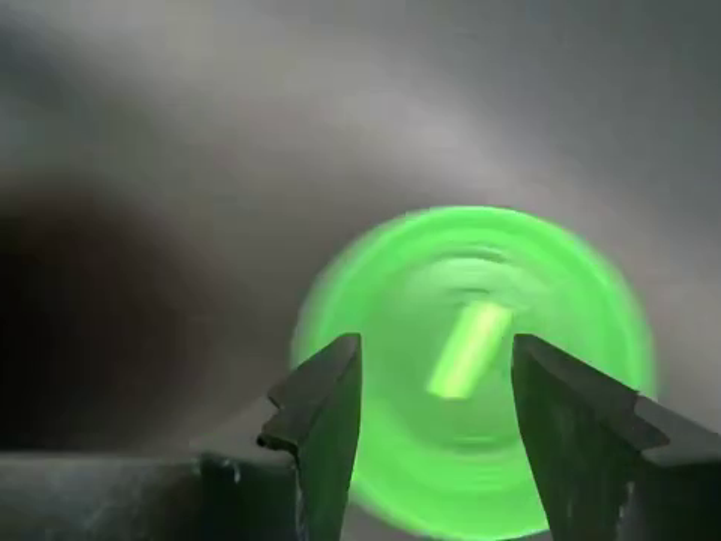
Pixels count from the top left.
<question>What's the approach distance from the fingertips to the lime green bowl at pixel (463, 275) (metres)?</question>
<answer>0.094 m</answer>
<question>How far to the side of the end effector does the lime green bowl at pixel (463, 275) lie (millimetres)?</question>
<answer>right: 22 mm</answer>
